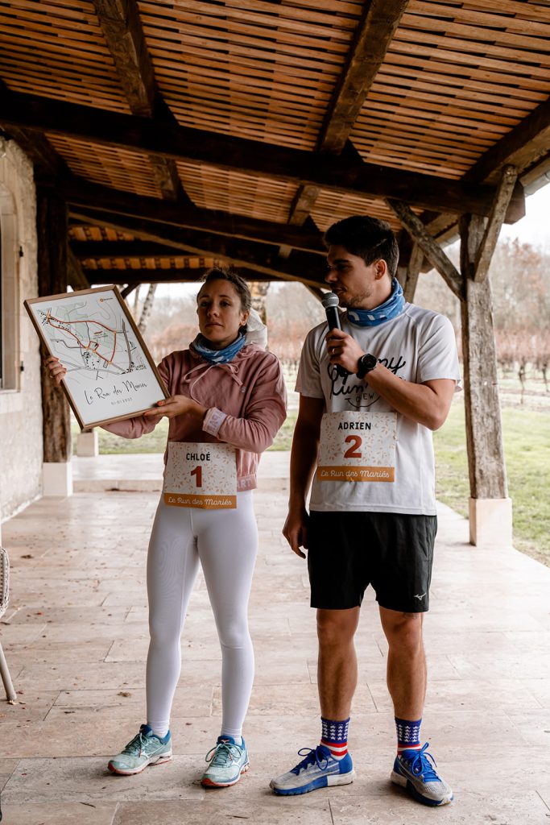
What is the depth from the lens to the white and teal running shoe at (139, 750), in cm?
243.9
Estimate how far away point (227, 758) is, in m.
2.357
